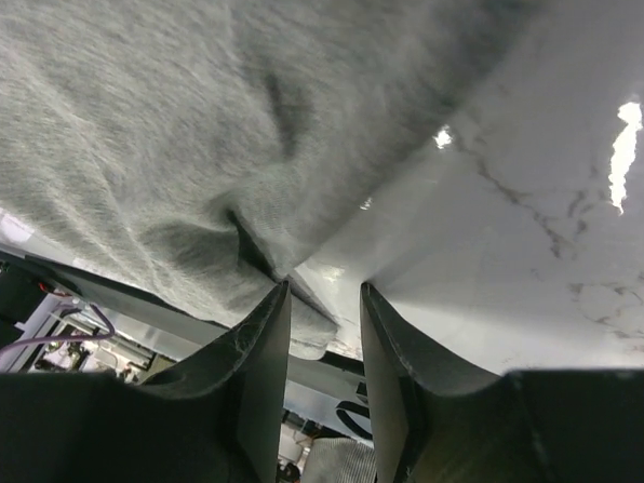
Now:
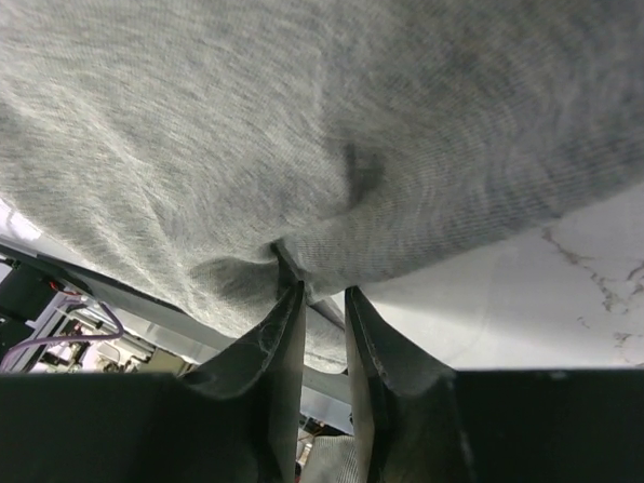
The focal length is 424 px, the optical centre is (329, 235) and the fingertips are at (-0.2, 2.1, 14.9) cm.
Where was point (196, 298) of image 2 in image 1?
[159, 275]
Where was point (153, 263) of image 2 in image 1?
[115, 238]
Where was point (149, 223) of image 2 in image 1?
[106, 194]
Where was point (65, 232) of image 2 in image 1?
[21, 206]
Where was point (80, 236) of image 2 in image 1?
[38, 210]
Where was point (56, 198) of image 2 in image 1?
[8, 168]
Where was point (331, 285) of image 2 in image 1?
[289, 252]
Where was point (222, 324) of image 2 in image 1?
[189, 303]
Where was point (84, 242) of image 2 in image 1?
[43, 217]
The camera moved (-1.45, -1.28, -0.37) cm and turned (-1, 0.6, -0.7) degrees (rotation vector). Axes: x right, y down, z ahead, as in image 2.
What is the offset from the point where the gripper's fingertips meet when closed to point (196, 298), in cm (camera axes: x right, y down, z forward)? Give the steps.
Match in image 1: (159, 275)
Lens distortion: small
Corrected for the turn = (159, 275) rotated by (1, -0.6, 0.7) degrees = (154, 266)
Disparity in x = 154 - 196 = -42 px
Pixels from centre = 154 - 329 = -175 px
Depth = (focal length * move right - pixels from centre * move ahead) / disparity = (424 * (-1.45) - (-175) * (-0.37)) / (-42) = (-614.8 - 64.75) / (-42) = -679.55 / (-42) = 16.2 cm
Right of the camera = (x - centre x) * depth / focal length = (196 - 329) * 16.2 / 424 = -5.1 cm
Down from the camera = (y - centre y) * depth / focal length = (298 - 235) * 16.2 / 424 = 2.4 cm
From the fingertips = (right, down, depth) - fingertips = (-5.1, 2.4, 16.2) - (-0.2, 2.1, 14.9) = (-4.9, 0.3, 1.3) cm
Would the fingertips close on that exact spot? maybe
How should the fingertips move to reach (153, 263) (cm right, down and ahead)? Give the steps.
Match in image 1: (115, 238)
Lens distortion: small
Corrected for the turn = (115, 238) rotated by (1, -0.6, 0.7) degrees = (109, 228)
Disparity in x = 109 - 153 = -44 px
Pixels from centre = 109 - 329 = -220 px
Depth = (focal length * move right - pixels from centre * move ahead) / disparity = (424 * (-1.45) - (-220) * (-0.37)) / (-44) = (-614.8 - 81.4) / (-44) = -696.2 / (-44) = 15.8 cm
Right of the camera = (x - centre x) * depth / focal length = (153 - 329) * 15.8 / 424 = -6.6 cm
Down from the camera = (y - centre y) * depth / focal length = (263 - 235) * 15.8 / 424 = 1.0 cm
From the fingertips = (right, down, depth) - fingertips = (-6.6, 1.0, 15.8) - (-0.2, 2.1, 14.9) = (-6.4, -1.1, 0.9) cm
Would the fingertips close on that exact spot? no
